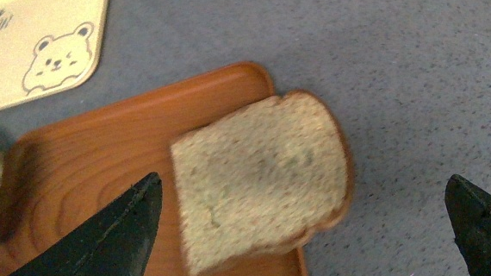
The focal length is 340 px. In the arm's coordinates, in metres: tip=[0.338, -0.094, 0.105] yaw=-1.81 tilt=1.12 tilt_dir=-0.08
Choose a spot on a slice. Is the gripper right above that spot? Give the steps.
Slice: pixel (263, 175)
Where the gripper would land: (362, 267)
Offset right in the image: about -0.062 m
Offset up in the image: about 0.060 m
Image right, in the arm's axes = (cos(yaw), sin(yaw)) = (cos(-1.81), sin(-1.81)) = (-0.237, -0.972)
Image up, in the arm's axes = (-sin(yaw), cos(yaw)) = (0.972, -0.237)
Move = offset right * image right + offset up * image up = -0.062 * (-0.237, -0.972) + 0.060 * (0.972, -0.237) = (0.073, 0.046) m
New position = tip + move = (0.338, -0.094) + (0.073, 0.046) = (0.411, -0.048) m
Distance to move = sqrt(0.073^2 + 0.046^2) = 0.086 m
Lined up (within 0.02 m)? 0.086 >= 0.02, so no
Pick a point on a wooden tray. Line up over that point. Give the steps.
Wooden tray: pixel (67, 167)
Where the gripper would land: (362, 267)
Offset right in the image: about -0.281 m
Offset up in the image: about 0.099 m
Image right, in the arm's axes = (cos(yaw), sin(yaw)) = (cos(-1.81), sin(-1.81)) = (-0.237, -0.972)
Image up, in the arm's axes = (-sin(yaw), cos(yaw)) = (0.972, -0.237)
Move = offset right * image right + offset up * image up = -0.281 * (-0.237, -0.972) + 0.099 * (0.972, -0.237) = (0.163, 0.250) m
New position = tip + move = (0.338, -0.094) + (0.163, 0.250) = (0.501, 0.156) m
Distance to move = sqrt(0.163^2 + 0.250^2) = 0.298 m
Lined up before the move (within 0.02 m)? 0.298 >= 0.02, so no
